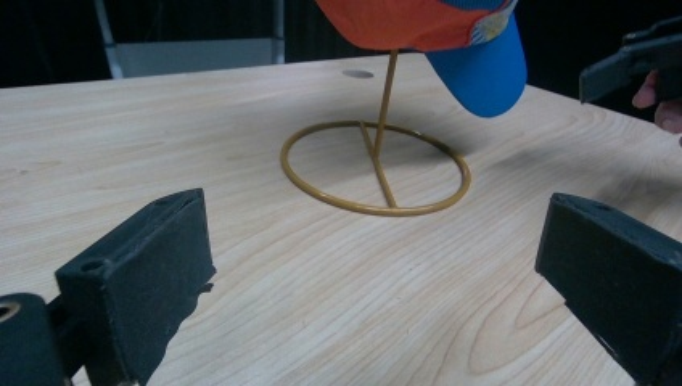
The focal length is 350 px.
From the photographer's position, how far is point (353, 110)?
408mm

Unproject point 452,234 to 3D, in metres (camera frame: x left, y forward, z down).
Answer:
(-0.073, 0.228, 0.027)

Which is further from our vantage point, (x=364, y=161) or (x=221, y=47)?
(x=221, y=47)

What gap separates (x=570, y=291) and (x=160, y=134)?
1.062 ft

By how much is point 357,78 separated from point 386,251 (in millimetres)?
379

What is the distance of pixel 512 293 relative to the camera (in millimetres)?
189

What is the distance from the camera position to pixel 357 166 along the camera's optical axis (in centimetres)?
29.4

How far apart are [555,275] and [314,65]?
0.542 meters

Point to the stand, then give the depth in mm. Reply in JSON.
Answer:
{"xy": [378, 166], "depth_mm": 288}

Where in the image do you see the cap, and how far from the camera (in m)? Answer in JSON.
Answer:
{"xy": [451, 36], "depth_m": 0.226}

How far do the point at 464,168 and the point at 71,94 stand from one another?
0.408m

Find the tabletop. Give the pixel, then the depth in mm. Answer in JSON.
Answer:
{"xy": [163, 135], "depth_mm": 309}

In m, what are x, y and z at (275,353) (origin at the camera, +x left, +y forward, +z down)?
(0.028, 0.149, 0.068)

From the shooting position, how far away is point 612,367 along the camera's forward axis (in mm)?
157

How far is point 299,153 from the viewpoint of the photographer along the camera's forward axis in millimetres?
303

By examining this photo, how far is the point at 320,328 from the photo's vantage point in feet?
0.529

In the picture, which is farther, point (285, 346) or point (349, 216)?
point (349, 216)

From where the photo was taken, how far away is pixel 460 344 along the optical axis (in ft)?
0.525

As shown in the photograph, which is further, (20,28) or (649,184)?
(20,28)

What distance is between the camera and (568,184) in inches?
11.88
